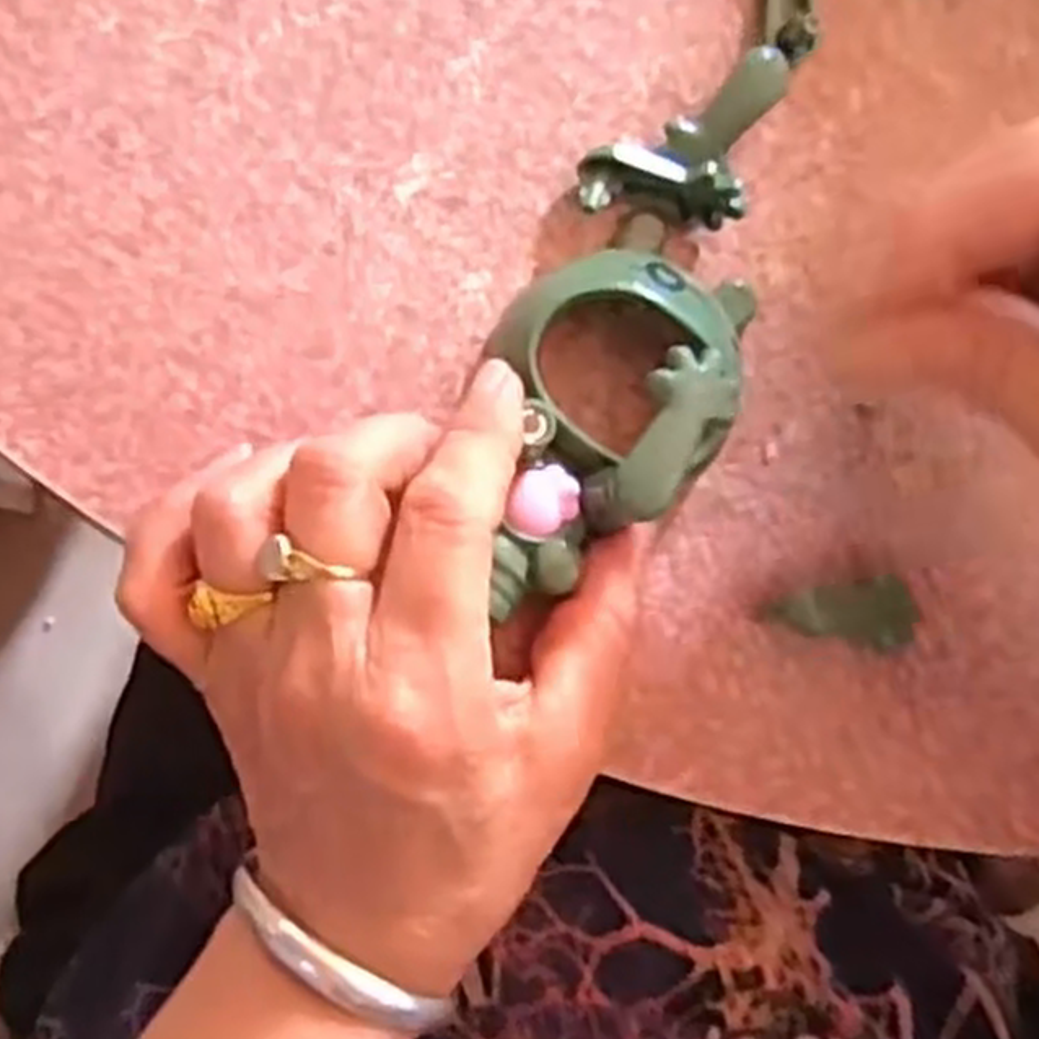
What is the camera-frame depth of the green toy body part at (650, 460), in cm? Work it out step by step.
Opposite edges: (567, 262), (567, 594)
Actual size across the view ≈ 7.4 cm
Size in pixels = 594 - 262 = 332 px
Focal length ≈ 1260 px
Depth = focal length * actual size / size in pixels = 1260 * 7.4 / 332 = 28.1 cm
